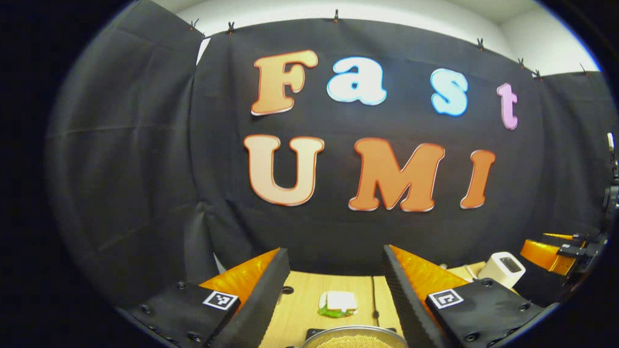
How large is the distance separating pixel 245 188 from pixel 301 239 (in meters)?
0.37

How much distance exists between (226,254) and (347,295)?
69.5 centimetres

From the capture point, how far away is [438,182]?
2.093 feet

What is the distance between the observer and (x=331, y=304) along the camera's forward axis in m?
0.58

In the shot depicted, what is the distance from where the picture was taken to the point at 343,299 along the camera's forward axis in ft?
2.00

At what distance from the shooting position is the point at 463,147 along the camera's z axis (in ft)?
1.91

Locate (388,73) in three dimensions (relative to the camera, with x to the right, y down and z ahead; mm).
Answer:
(295, -446, 614)

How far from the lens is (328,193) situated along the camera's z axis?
2.547 ft

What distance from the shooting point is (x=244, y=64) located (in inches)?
28.83

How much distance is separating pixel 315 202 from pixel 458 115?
719 millimetres

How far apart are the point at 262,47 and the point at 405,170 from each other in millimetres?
878

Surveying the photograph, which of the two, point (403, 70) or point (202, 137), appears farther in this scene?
point (202, 137)

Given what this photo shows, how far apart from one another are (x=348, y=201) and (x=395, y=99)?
50.1cm

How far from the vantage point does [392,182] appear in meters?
0.70

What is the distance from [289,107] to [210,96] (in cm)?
42.3

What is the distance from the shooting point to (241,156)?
0.85m

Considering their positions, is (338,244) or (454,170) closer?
(454,170)

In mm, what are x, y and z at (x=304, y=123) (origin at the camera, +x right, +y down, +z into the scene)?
(-21, -226, 743)

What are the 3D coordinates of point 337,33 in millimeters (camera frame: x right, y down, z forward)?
(96, -684, 623)

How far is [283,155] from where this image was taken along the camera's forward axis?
0.80m

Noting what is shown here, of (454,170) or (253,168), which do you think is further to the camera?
(253,168)
